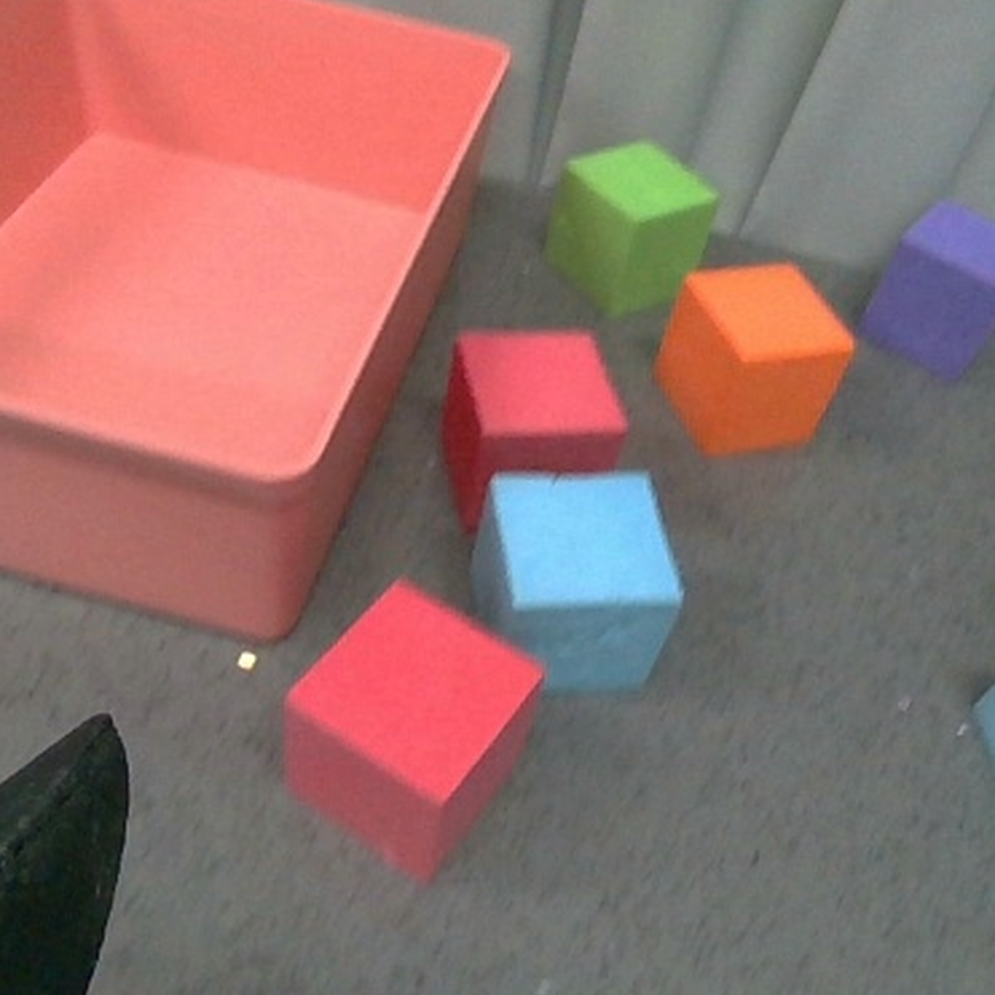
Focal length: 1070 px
How much does the wrist need to advance for the fingertips to be even with the red block seen at (406, 722)?
=> 173 mm
Give the distance from the end effector fingertips to the smooth blue block seen at (572, 569).
=> 270 mm
I'm aiming for the red block seen at (406, 722): left or right from here?
=> left
